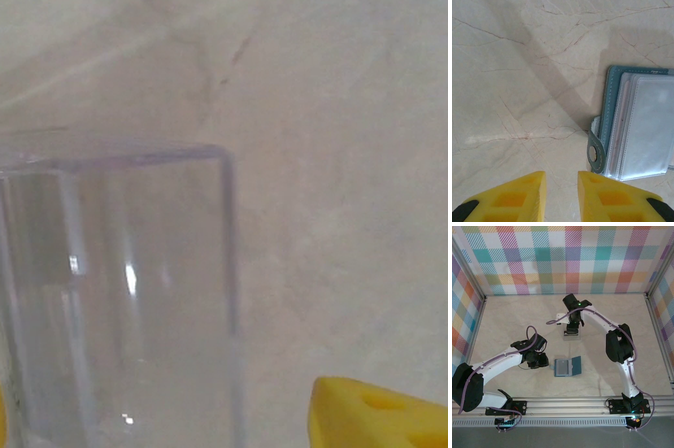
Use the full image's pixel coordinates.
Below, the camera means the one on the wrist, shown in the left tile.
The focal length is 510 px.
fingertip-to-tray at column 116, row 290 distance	8cm
